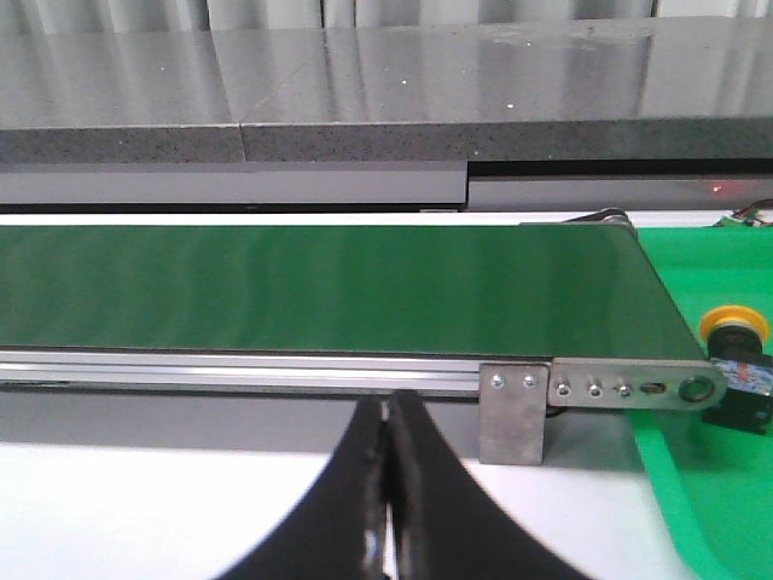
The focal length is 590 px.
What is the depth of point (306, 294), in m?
0.360
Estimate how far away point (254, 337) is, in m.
0.324
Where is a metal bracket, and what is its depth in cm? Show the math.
Position in the image: (513, 412)
Edge pixels: (478, 413), (545, 415)
Size in the image = √((545 − 478)² + (415 − 413)²) = 67 px
True size ≈ 3.4 cm
Distance from the camera = focal length × true size ÷ size in the image = 590 × 3.4 ÷ 67 = 29.9 cm
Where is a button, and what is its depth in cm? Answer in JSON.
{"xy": [737, 369], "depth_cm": 34.2}
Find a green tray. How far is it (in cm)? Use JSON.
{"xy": [707, 509], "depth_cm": 29.8}
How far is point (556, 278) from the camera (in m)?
0.363
